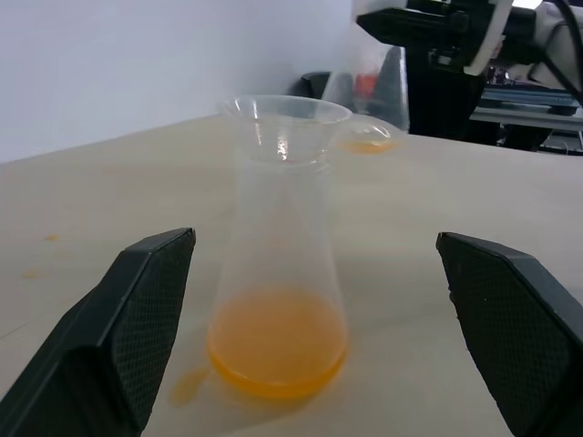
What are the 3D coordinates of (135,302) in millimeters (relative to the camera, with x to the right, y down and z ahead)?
(-28, 15, 64)

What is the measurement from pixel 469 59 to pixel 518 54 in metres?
0.048

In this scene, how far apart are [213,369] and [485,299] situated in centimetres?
15.9

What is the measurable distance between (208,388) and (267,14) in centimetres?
86.6

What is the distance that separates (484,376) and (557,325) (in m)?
0.025

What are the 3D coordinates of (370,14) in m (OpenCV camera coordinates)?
(0.059, -0.155, 0.267)

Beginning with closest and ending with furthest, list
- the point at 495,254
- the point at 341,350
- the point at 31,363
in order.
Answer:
the point at 31,363 → the point at 495,254 → the point at 341,350

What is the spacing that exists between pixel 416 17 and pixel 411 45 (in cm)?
2.1

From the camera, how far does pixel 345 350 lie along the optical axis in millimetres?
215

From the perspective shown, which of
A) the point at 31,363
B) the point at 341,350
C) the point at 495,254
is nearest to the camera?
the point at 31,363

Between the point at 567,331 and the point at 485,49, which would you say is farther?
the point at 485,49

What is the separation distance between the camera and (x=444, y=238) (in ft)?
0.332

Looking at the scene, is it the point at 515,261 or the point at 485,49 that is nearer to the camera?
the point at 515,261

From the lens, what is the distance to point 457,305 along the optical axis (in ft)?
0.296

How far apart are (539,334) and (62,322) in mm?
82

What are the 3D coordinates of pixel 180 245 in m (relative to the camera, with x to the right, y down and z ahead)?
(-0.027, 0.006, 0.089)

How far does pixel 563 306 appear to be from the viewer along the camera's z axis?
63 mm

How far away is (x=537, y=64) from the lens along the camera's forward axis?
0.274 metres

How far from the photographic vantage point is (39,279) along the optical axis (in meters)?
0.263

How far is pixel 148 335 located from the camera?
6.8 centimetres

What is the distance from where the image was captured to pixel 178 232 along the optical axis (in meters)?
0.091

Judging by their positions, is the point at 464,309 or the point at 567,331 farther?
the point at 464,309

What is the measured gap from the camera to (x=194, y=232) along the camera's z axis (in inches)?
3.97
